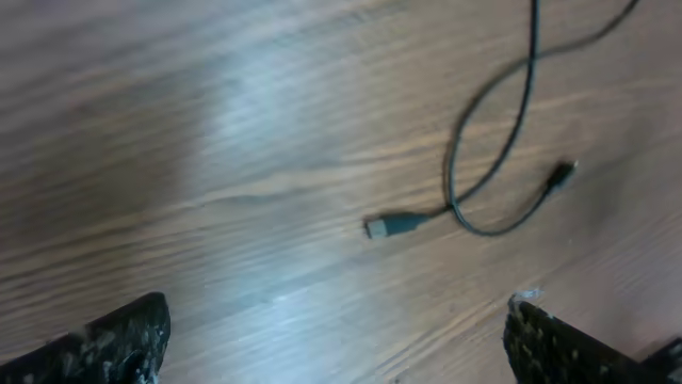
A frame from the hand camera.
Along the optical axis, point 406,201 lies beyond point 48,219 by eight centimetres.
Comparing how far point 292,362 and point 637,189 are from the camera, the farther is point 637,189.
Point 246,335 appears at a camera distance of twenty-four centimetres.
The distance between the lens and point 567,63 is twenty-nine centimetres.
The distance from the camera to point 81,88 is seventeen centimetres.
